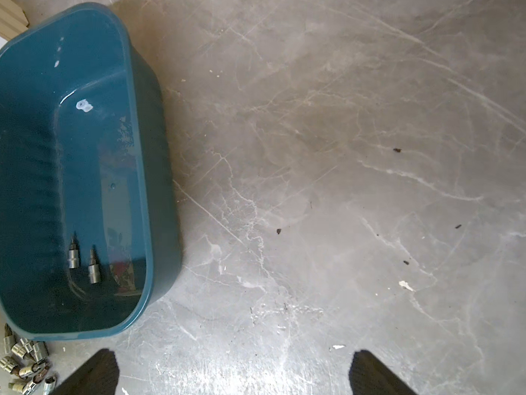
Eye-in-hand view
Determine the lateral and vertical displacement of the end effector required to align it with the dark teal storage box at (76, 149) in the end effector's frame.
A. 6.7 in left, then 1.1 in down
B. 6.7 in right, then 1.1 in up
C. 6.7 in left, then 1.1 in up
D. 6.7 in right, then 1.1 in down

C

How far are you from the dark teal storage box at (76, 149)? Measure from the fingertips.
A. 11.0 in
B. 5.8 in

A

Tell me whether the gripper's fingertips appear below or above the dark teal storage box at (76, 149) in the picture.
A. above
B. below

B

